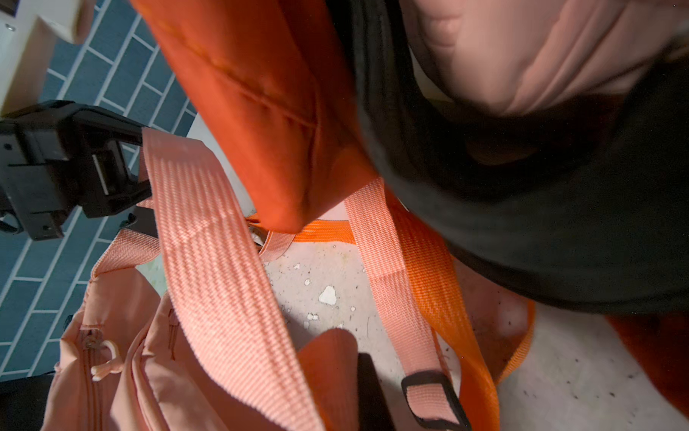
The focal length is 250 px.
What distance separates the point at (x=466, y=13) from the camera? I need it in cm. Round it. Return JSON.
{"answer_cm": 7}

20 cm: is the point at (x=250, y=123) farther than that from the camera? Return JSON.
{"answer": false}

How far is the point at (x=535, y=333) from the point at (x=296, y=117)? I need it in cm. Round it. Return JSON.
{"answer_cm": 20}

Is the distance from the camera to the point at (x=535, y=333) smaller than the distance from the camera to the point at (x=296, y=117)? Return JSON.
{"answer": false}

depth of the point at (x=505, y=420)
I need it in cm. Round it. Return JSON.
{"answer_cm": 16}

